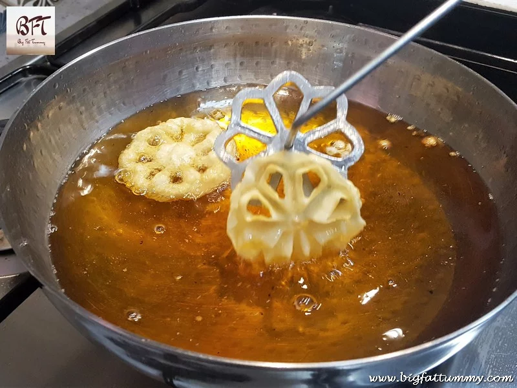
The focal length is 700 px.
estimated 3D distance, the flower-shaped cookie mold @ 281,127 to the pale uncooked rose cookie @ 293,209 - 4.3 centimetres.
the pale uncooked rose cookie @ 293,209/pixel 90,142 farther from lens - Pixel 90,142.
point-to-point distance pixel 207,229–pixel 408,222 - 11.3 centimetres.
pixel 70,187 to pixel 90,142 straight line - 4.0 centimetres.
